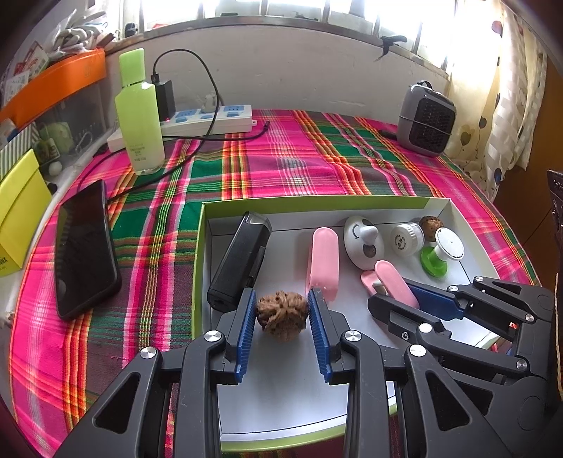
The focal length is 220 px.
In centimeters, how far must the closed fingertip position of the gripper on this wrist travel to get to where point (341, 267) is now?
5.4

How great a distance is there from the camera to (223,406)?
0.092m

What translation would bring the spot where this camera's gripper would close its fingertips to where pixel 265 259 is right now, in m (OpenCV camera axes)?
(-0.011, -0.021, 0.026)

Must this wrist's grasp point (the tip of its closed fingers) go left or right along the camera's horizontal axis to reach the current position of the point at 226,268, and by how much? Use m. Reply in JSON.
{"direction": "left", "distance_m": 0.031}

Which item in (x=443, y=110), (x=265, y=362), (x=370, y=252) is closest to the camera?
(x=265, y=362)

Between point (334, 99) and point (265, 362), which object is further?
point (334, 99)

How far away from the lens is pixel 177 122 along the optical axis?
271mm

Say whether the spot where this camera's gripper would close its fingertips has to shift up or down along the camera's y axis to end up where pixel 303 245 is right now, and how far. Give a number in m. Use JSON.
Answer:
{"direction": "up", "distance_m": 0.030}

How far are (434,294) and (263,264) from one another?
0.121m

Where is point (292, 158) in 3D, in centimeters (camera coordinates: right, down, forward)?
(1.4, -10.1, 25.5)

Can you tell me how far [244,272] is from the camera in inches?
4.74

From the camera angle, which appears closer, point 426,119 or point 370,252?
point 370,252

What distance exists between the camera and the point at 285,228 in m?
0.172

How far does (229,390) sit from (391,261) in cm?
15.4

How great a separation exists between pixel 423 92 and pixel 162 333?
0.463 metres

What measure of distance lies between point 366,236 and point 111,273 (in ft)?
0.639

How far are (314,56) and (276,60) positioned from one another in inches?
3.54

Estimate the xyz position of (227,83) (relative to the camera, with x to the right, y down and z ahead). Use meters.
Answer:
(-0.121, -0.349, 0.383)

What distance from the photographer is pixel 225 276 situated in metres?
0.115

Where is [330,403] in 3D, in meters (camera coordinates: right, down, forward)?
(0.028, 0.095, 0.097)

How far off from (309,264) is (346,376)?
3.32 inches

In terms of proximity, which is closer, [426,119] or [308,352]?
[308,352]

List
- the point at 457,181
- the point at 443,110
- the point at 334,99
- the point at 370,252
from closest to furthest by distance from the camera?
the point at 370,252, the point at 443,110, the point at 457,181, the point at 334,99

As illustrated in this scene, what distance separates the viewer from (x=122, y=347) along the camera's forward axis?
0.103 m

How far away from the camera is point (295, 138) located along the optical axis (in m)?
0.298

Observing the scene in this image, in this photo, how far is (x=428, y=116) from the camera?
0.893 feet

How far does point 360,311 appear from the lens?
0.136 metres
